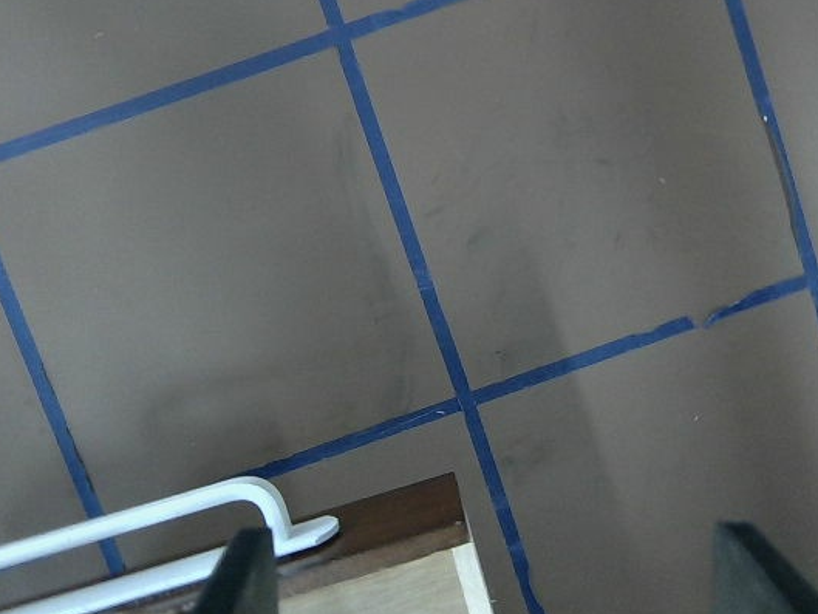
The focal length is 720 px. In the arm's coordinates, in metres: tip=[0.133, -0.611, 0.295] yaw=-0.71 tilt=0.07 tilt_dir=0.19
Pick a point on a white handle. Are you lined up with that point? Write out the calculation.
White handle: at (254, 491)
Where the gripper would land: (435, 350)
Gap right in the image ~ -0.084 m
Gap up in the image ~ -0.038 m
Image right, in the arm's axes = (cos(yaw), sin(yaw)) = (cos(-0.71), sin(-0.71)) = (0.758, -0.652)
Image up, in the arm's axes = (-sin(yaw), cos(yaw)) = (0.652, 0.758)
Move = gap right * image right + gap up * image up = -0.084 * (0.758, -0.652) + (-0.038) * (0.652, 0.758) = (-0.088, 0.026) m
New position = tip + move = (0.133, -0.611) + (-0.088, 0.026) = (0.045, -0.585) m
Length of the move = sqrt((-0.088)**2 + 0.026**2) = 0.092 m
Lined up (within 0.02 m)? 0.092 >= 0.02, so no
